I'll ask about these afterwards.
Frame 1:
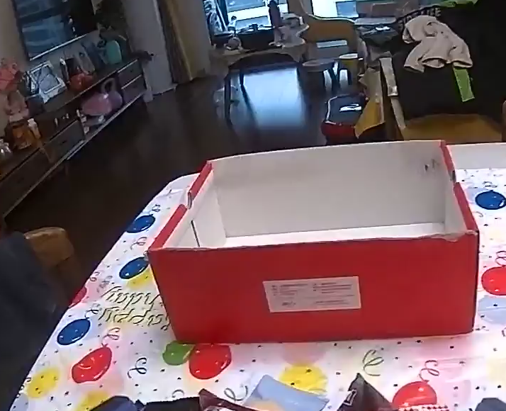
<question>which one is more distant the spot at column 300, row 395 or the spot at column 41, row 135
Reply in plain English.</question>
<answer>I'd go with the spot at column 41, row 135.</answer>
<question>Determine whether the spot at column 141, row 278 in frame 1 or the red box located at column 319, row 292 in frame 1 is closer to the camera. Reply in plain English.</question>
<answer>The closer one is the red box located at column 319, row 292 in frame 1.</answer>
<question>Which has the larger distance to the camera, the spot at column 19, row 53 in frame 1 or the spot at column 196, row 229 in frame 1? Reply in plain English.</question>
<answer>Looks like the spot at column 19, row 53 in frame 1.</answer>
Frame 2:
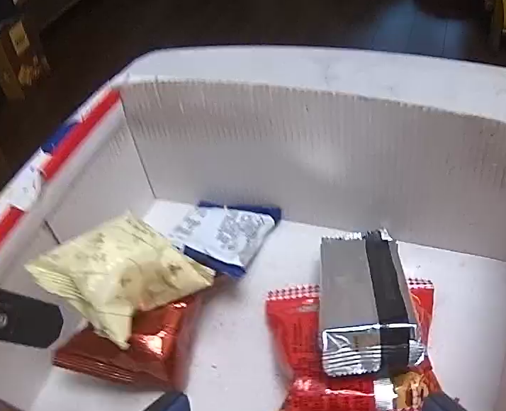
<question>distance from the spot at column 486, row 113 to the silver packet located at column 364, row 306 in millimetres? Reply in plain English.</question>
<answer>Straight line: 274 millimetres.</answer>
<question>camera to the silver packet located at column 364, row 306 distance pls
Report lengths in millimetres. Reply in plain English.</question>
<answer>253 millimetres or so.</answer>
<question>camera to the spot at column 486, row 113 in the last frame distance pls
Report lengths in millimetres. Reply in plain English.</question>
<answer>Looks like 435 millimetres.</answer>
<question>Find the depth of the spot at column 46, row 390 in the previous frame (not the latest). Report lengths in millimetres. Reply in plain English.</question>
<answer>479 millimetres.</answer>
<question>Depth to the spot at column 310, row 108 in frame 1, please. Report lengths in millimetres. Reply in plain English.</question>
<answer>Estimated at 3703 millimetres.</answer>
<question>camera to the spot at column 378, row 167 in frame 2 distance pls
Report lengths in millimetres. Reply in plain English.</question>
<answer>313 millimetres, roughly.</answer>
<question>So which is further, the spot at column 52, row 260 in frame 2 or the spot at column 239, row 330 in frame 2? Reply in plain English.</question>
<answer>I think the spot at column 239, row 330 in frame 2.</answer>
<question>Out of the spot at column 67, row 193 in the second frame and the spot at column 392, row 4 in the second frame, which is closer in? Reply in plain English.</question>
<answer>I'd say the spot at column 67, row 193 in the second frame.</answer>
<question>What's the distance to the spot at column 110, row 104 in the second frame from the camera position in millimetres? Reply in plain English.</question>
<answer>Its depth is about 341 millimetres.</answer>
